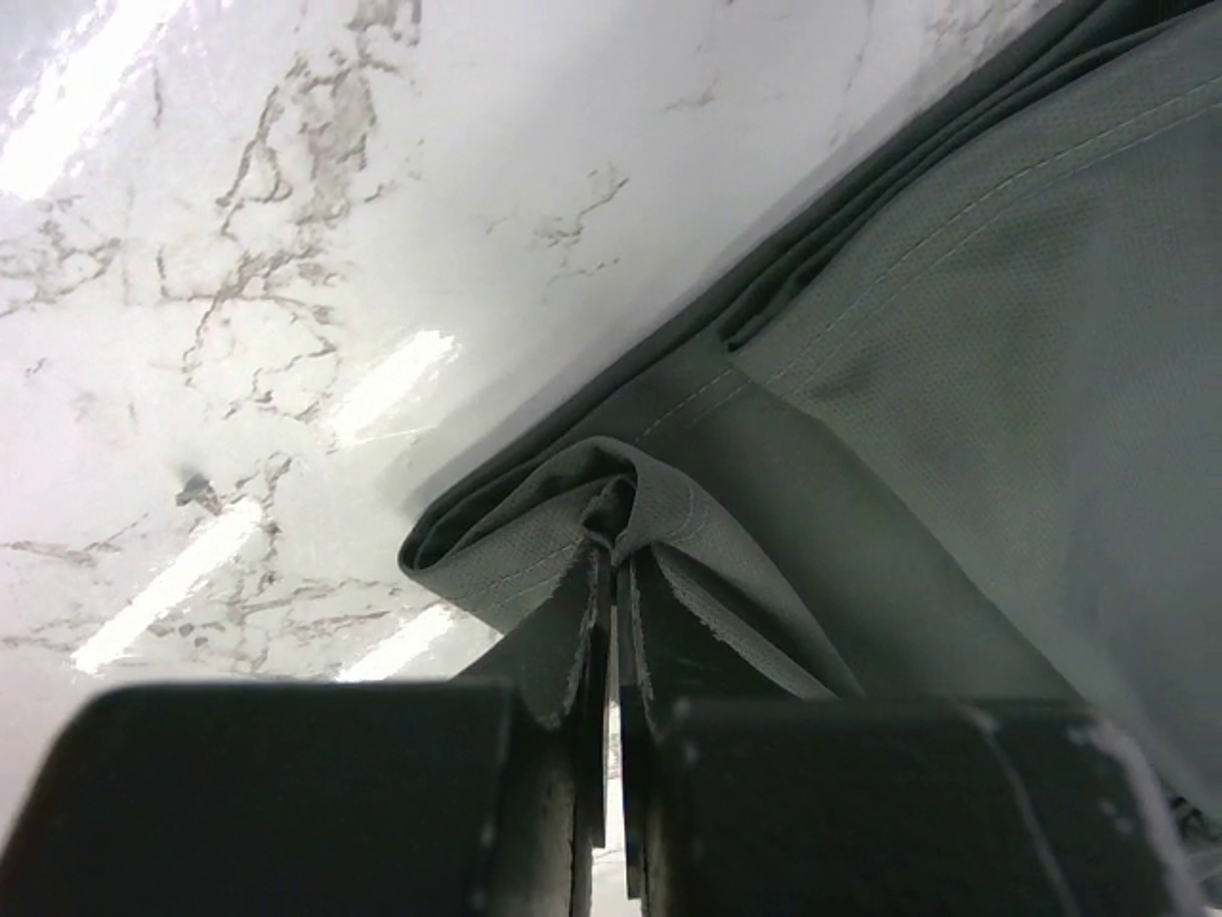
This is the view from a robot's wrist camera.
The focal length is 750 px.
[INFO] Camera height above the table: 5.3 inches.
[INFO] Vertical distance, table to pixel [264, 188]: 0.0 inches.
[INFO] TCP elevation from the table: 1.2 inches.
